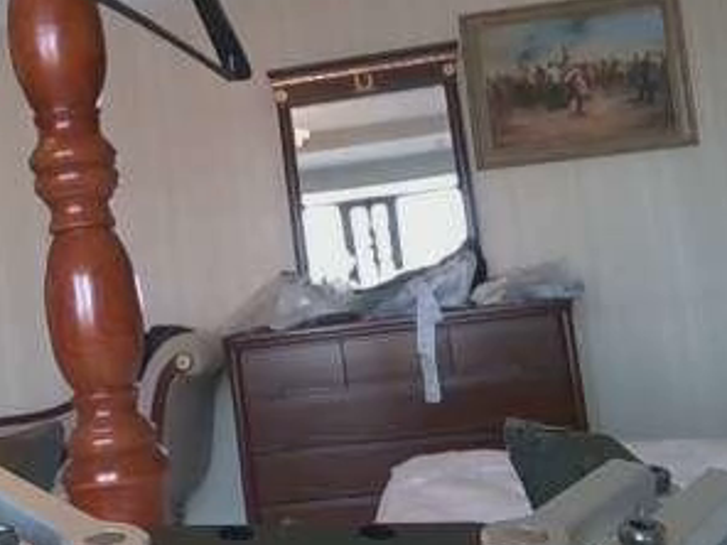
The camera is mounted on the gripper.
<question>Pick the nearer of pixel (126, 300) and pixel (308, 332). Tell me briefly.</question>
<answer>The nearer to the camera, of pixel (126, 300) and pixel (308, 332), is pixel (126, 300).</answer>
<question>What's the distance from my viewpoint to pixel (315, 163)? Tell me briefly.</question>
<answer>The camera sees pixel (315, 163) at a depth of 3.83 metres.</answer>
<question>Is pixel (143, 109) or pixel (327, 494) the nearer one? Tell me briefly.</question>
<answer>Of the two, pixel (143, 109) and pixel (327, 494), the one nearest the camera is pixel (327, 494).</answer>
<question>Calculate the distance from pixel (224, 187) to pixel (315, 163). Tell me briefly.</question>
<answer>The distance of pixel (224, 187) from pixel (315, 163) is about 0.38 metres.</answer>
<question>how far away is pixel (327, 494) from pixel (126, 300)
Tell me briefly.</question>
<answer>Pixel (126, 300) and pixel (327, 494) sit about 2.65 metres from each other.</answer>
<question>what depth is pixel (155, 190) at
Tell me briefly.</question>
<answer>Looking through the camera, pixel (155, 190) is about 3.88 metres away.</answer>
